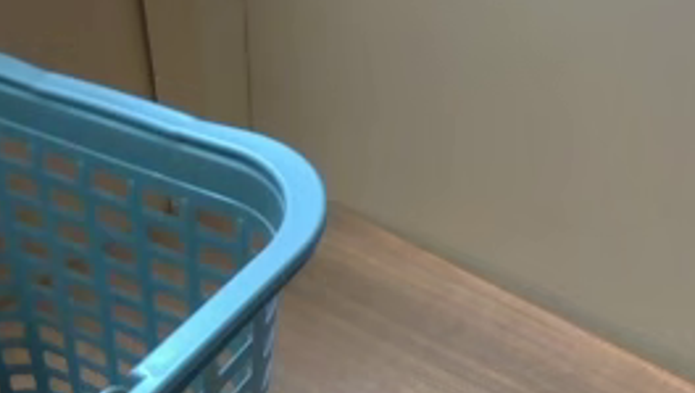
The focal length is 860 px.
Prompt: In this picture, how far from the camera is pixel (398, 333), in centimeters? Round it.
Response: around 72cm

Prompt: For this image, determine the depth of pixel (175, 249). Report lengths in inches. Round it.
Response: around 19in

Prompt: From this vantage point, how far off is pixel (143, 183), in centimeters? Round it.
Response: around 46cm

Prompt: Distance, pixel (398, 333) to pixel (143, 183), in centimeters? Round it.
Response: around 32cm

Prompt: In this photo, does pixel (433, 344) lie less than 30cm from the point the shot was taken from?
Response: nope

